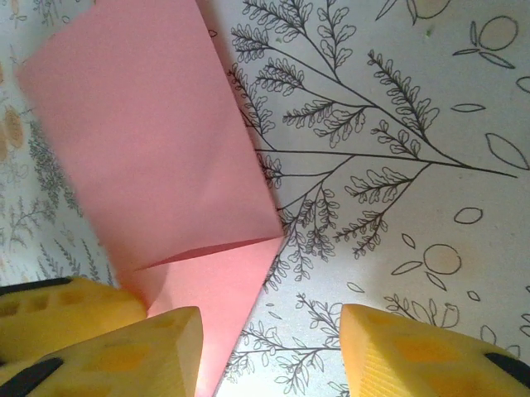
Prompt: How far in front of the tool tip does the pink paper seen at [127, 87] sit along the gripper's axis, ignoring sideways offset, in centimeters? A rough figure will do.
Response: About 8cm

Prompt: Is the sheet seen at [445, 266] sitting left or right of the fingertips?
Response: Right

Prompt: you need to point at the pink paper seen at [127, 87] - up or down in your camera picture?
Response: Up

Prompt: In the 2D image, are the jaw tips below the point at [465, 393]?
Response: No

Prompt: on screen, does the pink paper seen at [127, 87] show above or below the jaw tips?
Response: Above

